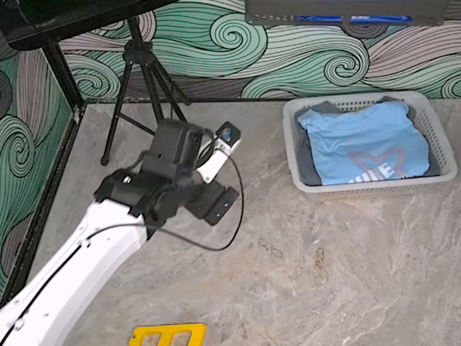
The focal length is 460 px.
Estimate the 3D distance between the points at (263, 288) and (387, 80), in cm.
64.5
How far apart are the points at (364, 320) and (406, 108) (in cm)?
48.2
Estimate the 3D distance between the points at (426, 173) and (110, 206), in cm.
68.2
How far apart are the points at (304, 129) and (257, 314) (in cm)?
41.1
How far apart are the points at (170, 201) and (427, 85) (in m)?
0.890
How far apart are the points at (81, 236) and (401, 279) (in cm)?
65.0
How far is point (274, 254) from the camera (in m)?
0.956
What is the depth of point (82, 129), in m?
1.179
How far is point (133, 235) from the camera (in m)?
0.521
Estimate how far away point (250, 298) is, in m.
0.899
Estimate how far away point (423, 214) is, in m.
1.020
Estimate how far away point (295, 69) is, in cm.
121.4
